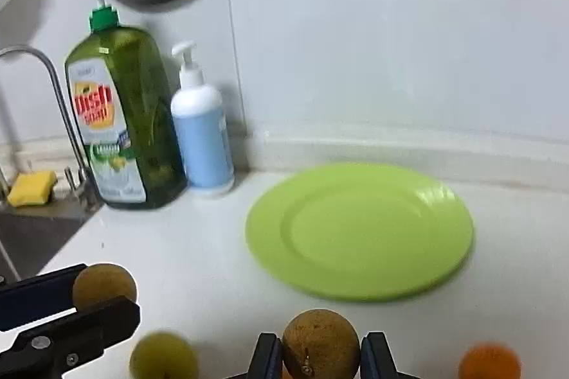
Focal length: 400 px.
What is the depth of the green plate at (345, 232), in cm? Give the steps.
Physical size ≈ 21.4 cm
Opposite edges: (245, 231), (472, 231)
Size in the image = 472 - 245 = 227 px
Depth = focal length * physical size / size in the image = 400 * 21.4 / 227 = 37.7 cm
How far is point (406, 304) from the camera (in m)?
0.31
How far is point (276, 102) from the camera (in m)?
0.47
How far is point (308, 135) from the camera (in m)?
0.49
